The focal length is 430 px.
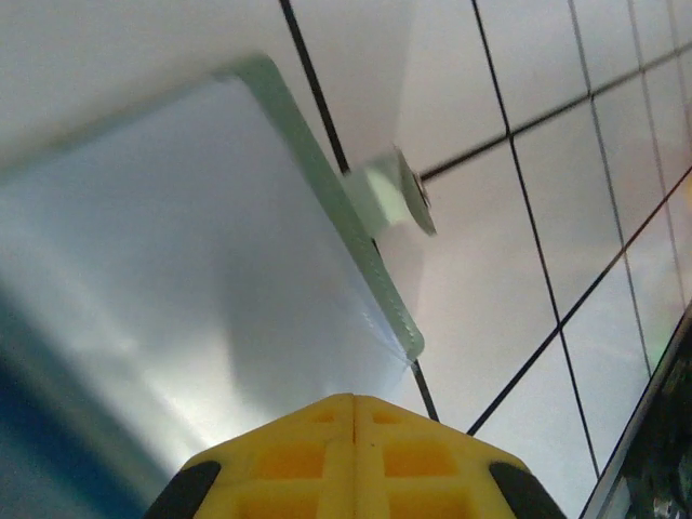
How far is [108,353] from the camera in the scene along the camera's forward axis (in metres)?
0.084

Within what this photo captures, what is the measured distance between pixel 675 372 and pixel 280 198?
1.161ft

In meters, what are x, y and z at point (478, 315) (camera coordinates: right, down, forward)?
(0.055, 0.022, 0.174)

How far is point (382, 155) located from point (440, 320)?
0.064m

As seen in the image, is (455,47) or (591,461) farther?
(591,461)

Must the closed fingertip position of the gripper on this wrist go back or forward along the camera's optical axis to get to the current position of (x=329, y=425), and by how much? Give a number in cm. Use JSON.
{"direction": "back", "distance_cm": 1.7}

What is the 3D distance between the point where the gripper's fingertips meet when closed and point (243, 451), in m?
0.031

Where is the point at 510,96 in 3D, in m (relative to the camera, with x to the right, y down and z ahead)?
(0.077, -0.076, 0.196)

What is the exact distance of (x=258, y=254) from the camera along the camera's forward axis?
10.3 centimetres

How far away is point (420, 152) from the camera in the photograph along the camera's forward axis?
15.6 cm

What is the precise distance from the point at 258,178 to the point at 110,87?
38 millimetres

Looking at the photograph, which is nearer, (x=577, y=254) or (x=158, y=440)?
(x=158, y=440)

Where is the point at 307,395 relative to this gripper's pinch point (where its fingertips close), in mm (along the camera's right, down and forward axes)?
(-11, 0, 16)

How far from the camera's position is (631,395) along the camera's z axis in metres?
0.275

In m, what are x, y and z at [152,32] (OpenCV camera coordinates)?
(-0.045, -0.054, 0.100)

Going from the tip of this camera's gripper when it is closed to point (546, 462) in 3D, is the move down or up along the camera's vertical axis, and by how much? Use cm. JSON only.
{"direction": "down", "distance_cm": 6.3}

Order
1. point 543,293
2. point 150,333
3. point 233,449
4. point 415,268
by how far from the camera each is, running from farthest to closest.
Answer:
point 543,293 → point 415,268 → point 150,333 → point 233,449

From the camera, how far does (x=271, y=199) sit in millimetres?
106

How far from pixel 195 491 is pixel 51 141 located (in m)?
0.075

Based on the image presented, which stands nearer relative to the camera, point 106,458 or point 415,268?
point 106,458

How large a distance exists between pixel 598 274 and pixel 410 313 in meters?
0.160

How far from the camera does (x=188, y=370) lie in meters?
0.094

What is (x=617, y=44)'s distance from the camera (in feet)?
0.921

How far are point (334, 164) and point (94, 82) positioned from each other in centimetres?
6.5

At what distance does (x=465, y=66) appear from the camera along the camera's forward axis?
0.575 feet

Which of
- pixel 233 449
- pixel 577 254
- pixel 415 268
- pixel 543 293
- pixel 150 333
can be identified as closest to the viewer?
pixel 233 449

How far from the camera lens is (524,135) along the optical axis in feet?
0.666
